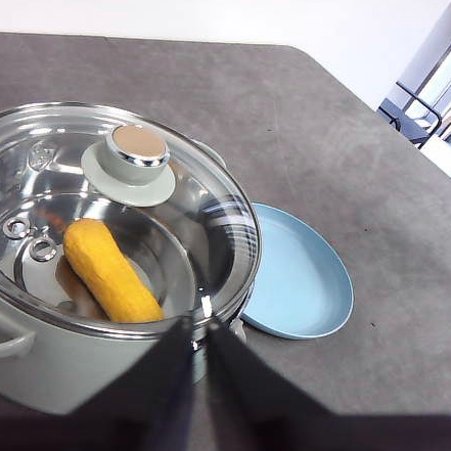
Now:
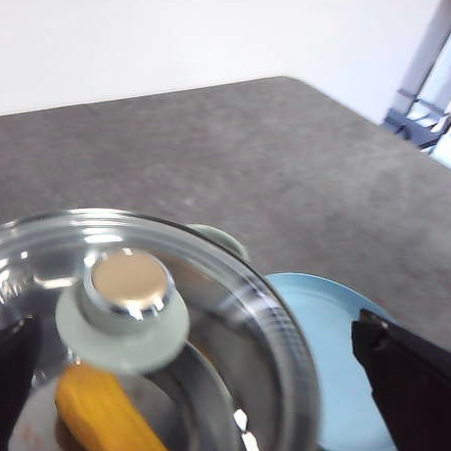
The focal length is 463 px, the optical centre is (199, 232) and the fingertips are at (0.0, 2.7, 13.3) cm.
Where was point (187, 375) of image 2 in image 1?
[164, 254]
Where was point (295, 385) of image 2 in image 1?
[243, 256]
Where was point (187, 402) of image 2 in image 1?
[161, 271]
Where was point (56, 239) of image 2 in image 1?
[84, 126]
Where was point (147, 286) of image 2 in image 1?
[150, 151]
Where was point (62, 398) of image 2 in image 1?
[69, 238]
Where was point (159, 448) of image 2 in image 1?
[137, 280]
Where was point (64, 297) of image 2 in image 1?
[89, 153]
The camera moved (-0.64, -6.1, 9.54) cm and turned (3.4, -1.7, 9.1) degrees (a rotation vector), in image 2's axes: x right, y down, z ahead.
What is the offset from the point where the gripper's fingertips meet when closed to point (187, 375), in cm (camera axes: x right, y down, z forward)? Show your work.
Same point in image 1: (164, 254)
Lens distortion: small
Without the rotation = (164, 254) rotated by (-3.4, 1.7, -9.1) degrees = (184, 286)
Disparity in y = 286 − 375 = -89 px
Pixels from centre = 286 − 232 = 54 px
Depth = (focal length × move down − pixels from centre × move ahead) ÷ disparity = (463 × (-6.1) − 54 × 9.54) ÷ (-89) = (-2824.3 − 515.16) ÷ (-89) = -3339.46 ÷ (-89) = 37.5 cm
Right of the camera = (x − centre x) × depth ÷ focal length = (187 − 199) × 37.5 ÷ 463 = -1.0 cm
Down from the camera = (y − centre y) × depth ÷ focal length = (375 − 232) × 37.5 ÷ 463 = 11.6 cm
Offset = (right, down, depth) − fingertips = (-1.0, 11.6, 37.5) − (0.0, 2.7, 13.3) = (-1.0, 8.9, 24.2) cm
Between the fingers? no
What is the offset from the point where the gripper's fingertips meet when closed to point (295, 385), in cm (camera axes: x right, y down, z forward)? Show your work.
Same point in image 1: (243, 256)
Lens distortion: small
Without the rotation = (243, 256) rotated by (-3.4, 1.7, -9.1) degrees = (263, 275)
Disparity in y = 275 − 385 = -110 px
Pixels from centre = 275 − 232 = 43 px
Depth = (focal length × move down − pixels from centre × move ahead) ÷ disparity = (463 × (-6.1) − 43 × 9.54) ÷ (-110) = (-2824.3 − 410.22) ÷ (-110) = -3234.52 ÷ (-110) = 29.4 cm
Right of the camera = (x − centre x) × depth ÷ focal length = (295 − 199) × 29.4 ÷ 463 = 6.1 cm
Down from the camera = (y − centre y) × depth ÷ focal length = (385 − 232) × 29.4 ÷ 463 = 9.7 cm
Offset = (right, down, depth) − fingertips = (6.1, 9.7, 29.4) − (0.0, 2.7, 13.3) = (6.1, 7.0, 16.1) cm
Between the fingers? no
